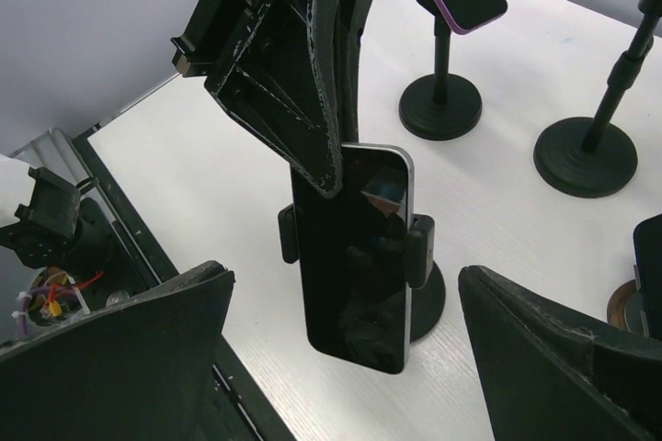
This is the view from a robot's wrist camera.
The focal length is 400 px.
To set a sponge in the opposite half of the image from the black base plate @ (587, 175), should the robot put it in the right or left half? left
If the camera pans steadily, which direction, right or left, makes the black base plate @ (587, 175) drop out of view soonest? left
